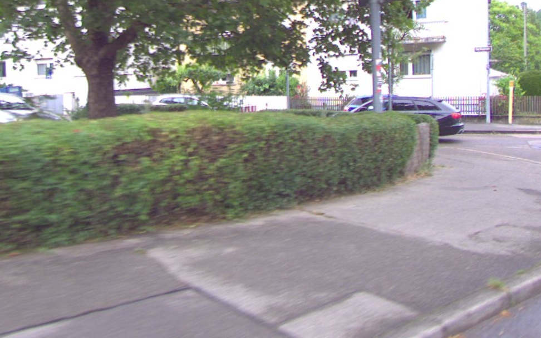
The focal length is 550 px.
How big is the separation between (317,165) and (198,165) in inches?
82.3

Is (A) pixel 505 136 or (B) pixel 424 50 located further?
(B) pixel 424 50

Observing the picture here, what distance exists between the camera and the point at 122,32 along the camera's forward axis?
1089 cm

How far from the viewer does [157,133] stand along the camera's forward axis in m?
5.23

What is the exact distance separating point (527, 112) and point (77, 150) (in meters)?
30.6

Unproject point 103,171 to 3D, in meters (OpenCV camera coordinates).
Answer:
(-1.47, 0.03, 4.77)

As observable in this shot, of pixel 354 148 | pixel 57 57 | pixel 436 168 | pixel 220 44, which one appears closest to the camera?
pixel 354 148

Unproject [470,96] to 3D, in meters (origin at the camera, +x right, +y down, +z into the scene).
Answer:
(9.79, -3.59, 29.77)

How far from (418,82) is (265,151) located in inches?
1006

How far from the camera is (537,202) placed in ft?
26.8

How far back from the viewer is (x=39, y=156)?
14.2 ft

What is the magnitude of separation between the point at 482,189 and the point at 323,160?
3122mm

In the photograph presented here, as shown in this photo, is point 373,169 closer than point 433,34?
Yes

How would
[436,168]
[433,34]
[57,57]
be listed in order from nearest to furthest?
[436,168]
[57,57]
[433,34]

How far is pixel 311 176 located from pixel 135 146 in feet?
9.39

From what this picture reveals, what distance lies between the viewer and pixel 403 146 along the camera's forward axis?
352 inches

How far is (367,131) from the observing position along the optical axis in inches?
307

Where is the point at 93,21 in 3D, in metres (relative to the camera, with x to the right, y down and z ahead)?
(-3.22, -2.58, 9.61)

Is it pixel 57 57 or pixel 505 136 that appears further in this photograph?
pixel 505 136

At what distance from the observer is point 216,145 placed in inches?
226

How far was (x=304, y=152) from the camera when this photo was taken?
6806 mm

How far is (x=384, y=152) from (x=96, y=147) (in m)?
4.89

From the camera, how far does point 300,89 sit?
32496 mm
